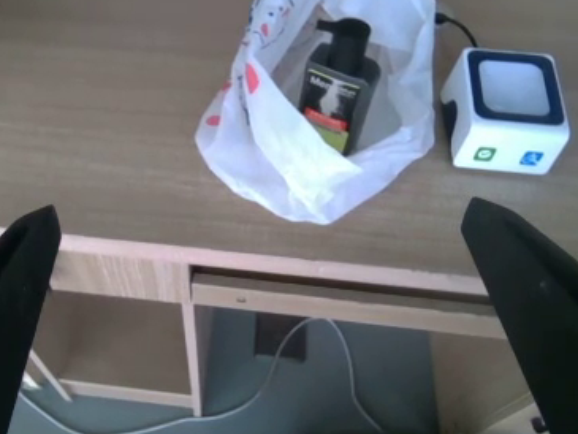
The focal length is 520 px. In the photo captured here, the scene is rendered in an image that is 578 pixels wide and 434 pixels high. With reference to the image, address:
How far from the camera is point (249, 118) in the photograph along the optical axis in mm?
477

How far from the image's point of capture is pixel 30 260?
0.10 m

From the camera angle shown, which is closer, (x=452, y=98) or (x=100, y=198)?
(x=100, y=198)

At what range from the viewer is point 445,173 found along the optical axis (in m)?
0.54

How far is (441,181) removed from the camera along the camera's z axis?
1.762ft

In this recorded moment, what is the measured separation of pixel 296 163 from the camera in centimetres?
43.3

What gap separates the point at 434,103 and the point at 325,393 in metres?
0.68

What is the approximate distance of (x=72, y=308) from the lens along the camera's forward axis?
96.9cm

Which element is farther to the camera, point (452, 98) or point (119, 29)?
point (119, 29)

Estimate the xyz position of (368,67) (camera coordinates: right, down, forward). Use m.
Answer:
(0.064, -0.126, 0.470)

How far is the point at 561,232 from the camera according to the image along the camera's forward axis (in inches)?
20.46

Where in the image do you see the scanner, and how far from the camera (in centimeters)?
(512, 106), 52.8 centimeters

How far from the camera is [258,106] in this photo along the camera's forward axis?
1.459 ft

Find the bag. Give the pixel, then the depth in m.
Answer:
[249,137], 0.472 m

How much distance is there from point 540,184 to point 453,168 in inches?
3.23

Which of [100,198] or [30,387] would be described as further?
[30,387]

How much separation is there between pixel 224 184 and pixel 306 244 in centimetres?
9.8

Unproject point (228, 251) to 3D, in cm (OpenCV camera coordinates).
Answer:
(-5.3, 3.0, 45.2)

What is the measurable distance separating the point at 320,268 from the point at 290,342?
2.333ft
